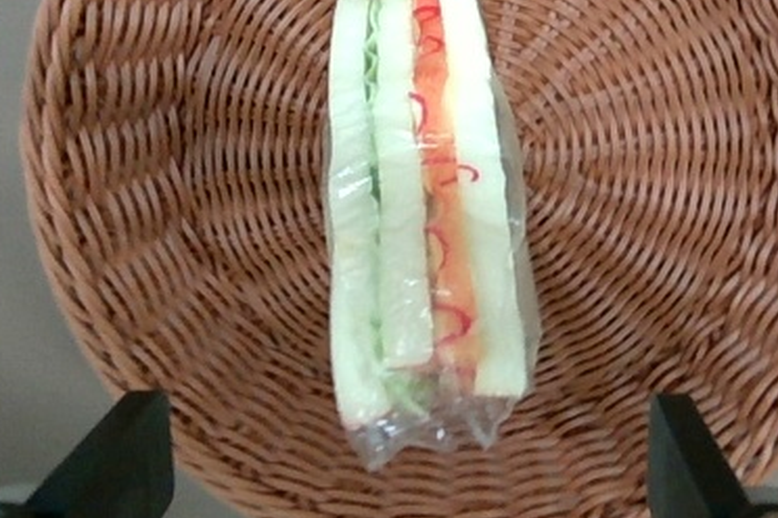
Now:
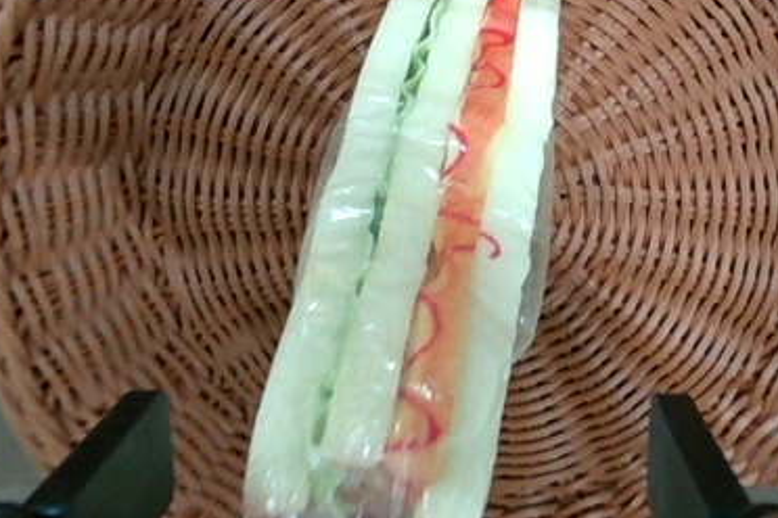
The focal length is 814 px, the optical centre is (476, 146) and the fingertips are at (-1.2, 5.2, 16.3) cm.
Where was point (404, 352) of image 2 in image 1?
[427, 275]
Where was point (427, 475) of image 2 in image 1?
[472, 355]
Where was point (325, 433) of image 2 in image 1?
[383, 350]
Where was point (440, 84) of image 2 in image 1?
[393, 66]
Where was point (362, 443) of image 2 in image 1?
[409, 344]
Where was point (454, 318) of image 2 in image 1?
[456, 235]
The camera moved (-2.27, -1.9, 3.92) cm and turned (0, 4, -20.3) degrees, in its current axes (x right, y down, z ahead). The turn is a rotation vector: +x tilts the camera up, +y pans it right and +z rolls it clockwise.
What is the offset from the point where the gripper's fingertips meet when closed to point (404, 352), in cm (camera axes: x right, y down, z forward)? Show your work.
In image 1: (427, 275)
Lens distortion: small
Corrected for the turn = (427, 275) rotated by (0, -4, 20.3) degrees = (329, 241)
Shift in y = 241 - 352 = -111 px
Pixels from centre = 241 - 146 = 95 px
Depth = (focal length × move down - pixels from centre × move ahead) / shift = (814 × (-1.9) - 95 × 3.92) / (-111) = (-1546.6 - 372.4) / (-111) = -1919 / (-111) = 17.3 cm
Right of the camera = (x - centre x) × depth / focal length = (404 - 476) × 17.3 / 814 = -1.5 cm
Down from the camera = (y - centre y) × depth / focal length = (352 - 146) × 17.3 / 814 = 4.4 cm
Offset = (right, down, depth) - fingertips = (-1.5, 4.4, 17.3) - (-1.2, 5.2, 16.3) = (-0.3, -0.8, 1.0) cm
Would the fingertips close on that exact spot? maybe
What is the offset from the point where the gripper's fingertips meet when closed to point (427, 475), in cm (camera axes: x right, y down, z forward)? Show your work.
In image 1: (472, 355)
Lens distortion: small
Corrected for the turn = (472, 355) rotated by (0, -4, 20.3) degrees = (343, 332)
Shift in y = 332 - 475 = -143 px
Pixels from centre = 332 - 146 = 186 px
Depth = (focal length × move down - pixels from centre × move ahead) / shift = (814 × (-1.9) - 186 × 3.92) / (-143) = (-1546.6 - 729.12) / (-143) = -2275.72 / (-143) = 15.9 cm
Right of the camera = (x - centre x) × depth / focal length = (427 - 476) × 15.9 / 814 = -1.0 cm
Down from the camera = (y - centre y) × depth / focal length = (475 - 146) × 15.9 / 814 = 6.4 cm
Offset = (right, down, depth) - fingertips = (-1.0, 6.4, 15.9) - (-1.2, 5.2, 16.3) = (0.2, 1.2, -0.4) cm
Would the fingertips close on that exact spot? maybe
